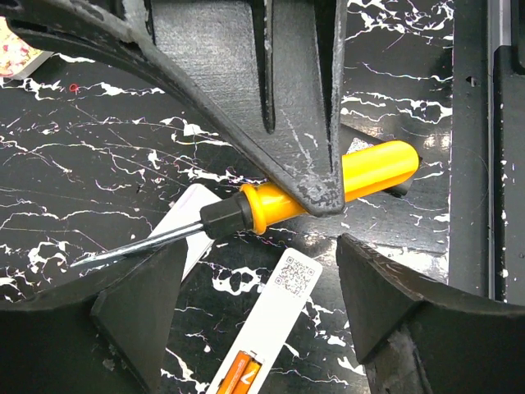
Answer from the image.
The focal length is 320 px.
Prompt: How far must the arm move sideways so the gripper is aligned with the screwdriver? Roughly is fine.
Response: right 0.04 m

